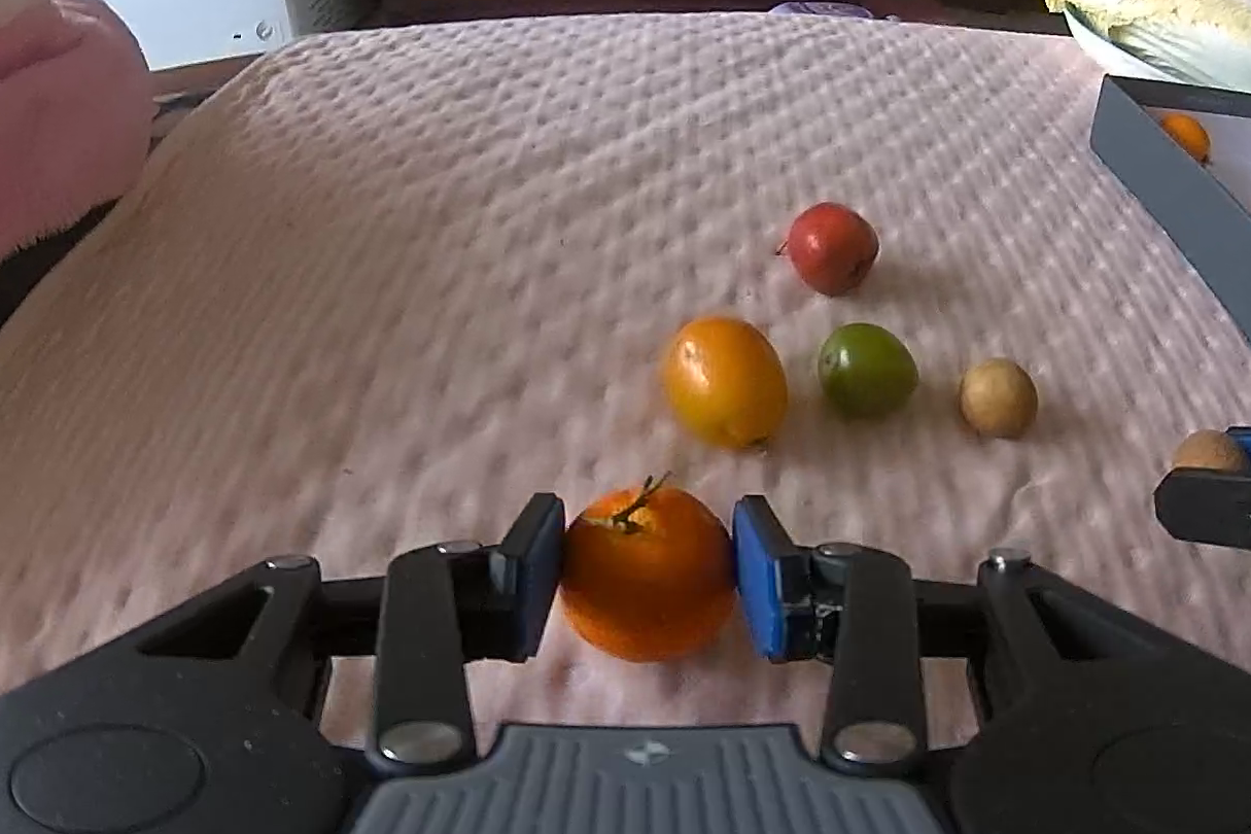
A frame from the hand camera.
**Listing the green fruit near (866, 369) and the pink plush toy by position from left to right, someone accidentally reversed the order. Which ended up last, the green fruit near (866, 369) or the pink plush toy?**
the pink plush toy

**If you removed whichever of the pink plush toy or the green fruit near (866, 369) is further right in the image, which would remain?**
the pink plush toy

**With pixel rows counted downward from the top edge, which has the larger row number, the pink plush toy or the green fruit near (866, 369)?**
the green fruit

